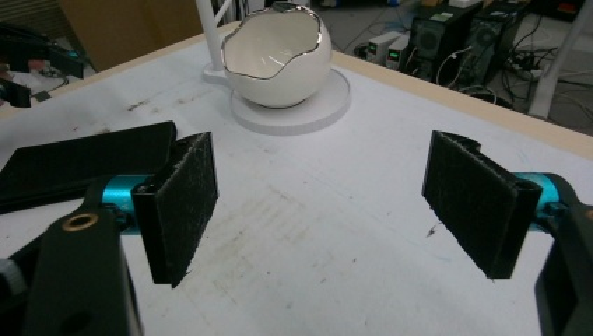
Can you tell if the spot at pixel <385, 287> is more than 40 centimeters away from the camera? Nope
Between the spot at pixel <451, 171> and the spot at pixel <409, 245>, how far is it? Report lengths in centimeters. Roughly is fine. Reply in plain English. Going straight from the spot at pixel <409, 245> to the spot at pixel <451, 171> covers 17 centimeters.
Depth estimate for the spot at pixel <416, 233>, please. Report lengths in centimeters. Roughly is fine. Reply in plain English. The distance from the camera to the spot at pixel <416, 233> is 26 centimeters.
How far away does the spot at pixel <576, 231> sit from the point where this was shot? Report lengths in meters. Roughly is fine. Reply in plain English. The spot at pixel <576, 231> sits 0.06 meters from the camera.
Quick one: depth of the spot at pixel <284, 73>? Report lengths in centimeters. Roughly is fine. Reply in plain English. In camera coordinates, the spot at pixel <284, 73> has a depth of 33 centimeters.
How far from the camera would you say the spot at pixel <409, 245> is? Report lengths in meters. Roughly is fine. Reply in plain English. Relative to the camera, the spot at pixel <409, 245> sits at a depth of 0.25 meters.
